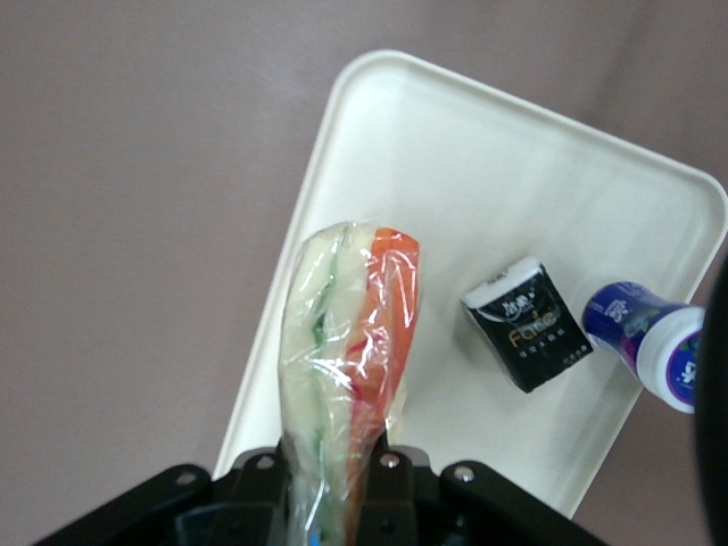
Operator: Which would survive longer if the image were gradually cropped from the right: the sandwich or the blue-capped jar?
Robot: the sandwich
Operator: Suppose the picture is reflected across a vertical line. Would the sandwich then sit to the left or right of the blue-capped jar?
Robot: right
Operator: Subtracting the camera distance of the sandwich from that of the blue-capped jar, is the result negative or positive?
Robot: positive
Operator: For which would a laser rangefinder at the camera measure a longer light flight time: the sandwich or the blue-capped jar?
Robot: the blue-capped jar
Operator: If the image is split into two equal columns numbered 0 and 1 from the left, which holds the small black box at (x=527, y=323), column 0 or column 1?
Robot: column 1
